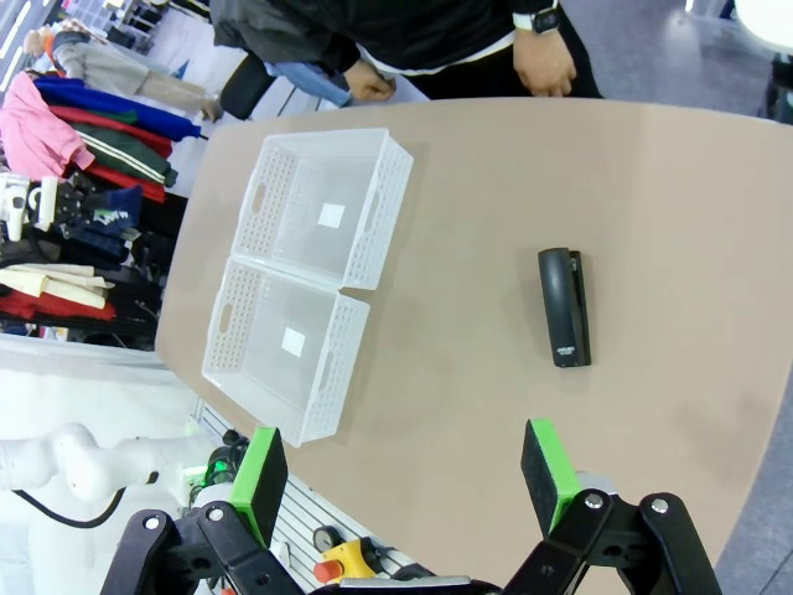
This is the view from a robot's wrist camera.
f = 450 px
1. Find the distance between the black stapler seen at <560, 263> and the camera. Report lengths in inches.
The camera is 16 inches from the black stapler seen at <560, 263>.
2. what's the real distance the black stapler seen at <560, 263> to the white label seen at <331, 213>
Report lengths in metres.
My estimate is 0.40 metres.
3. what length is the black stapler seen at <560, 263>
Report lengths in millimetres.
114 millimetres or so.
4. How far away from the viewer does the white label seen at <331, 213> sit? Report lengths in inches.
The depth is 27 inches.
